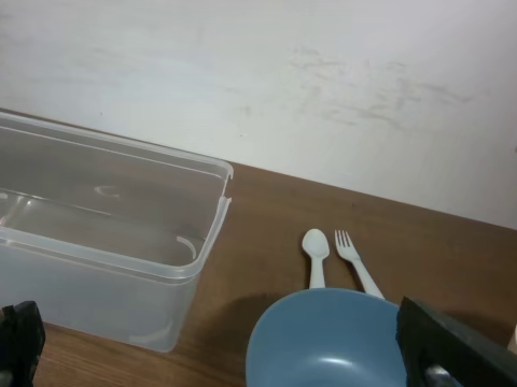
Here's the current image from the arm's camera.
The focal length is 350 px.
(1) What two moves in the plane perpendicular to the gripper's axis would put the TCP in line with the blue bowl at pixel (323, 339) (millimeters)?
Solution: right by 90 mm, down by 154 mm
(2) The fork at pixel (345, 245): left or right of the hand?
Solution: right
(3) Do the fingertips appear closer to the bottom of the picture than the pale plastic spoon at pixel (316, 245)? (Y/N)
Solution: Y
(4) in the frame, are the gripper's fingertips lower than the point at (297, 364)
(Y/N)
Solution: N
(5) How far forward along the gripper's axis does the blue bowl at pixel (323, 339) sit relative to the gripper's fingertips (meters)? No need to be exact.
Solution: roughly 0.14 m
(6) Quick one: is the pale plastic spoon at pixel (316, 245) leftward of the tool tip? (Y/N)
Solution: N
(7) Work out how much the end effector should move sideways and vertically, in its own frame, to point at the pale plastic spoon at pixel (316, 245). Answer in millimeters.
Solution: right by 125 mm, down by 163 mm
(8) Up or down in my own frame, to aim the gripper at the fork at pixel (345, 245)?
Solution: down
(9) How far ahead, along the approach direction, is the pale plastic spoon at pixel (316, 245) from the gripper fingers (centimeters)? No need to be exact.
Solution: roughly 29 cm
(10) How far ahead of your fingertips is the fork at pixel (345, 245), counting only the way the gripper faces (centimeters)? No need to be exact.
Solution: roughly 30 cm
